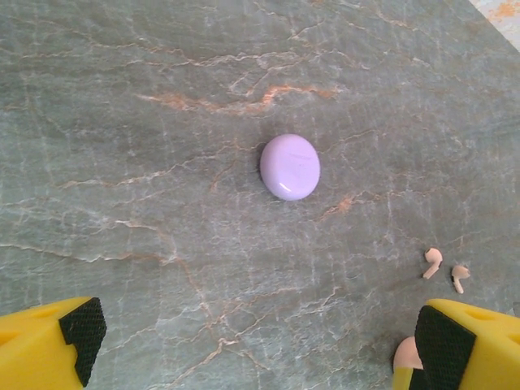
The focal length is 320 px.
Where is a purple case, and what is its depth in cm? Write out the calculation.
Location: (290, 166)
Edges: (290, 134), (290, 200)
Size in pixels = 200 − 134 = 66 px
Real size ≈ 4.8 cm
Depth = focal length × real size / size in pixels = 320 × 4.8 / 66 = 23.3 cm
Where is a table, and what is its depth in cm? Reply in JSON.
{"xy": [122, 122], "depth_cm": 19.2}
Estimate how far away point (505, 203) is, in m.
0.45
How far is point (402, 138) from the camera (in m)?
0.34
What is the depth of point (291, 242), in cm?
24.7
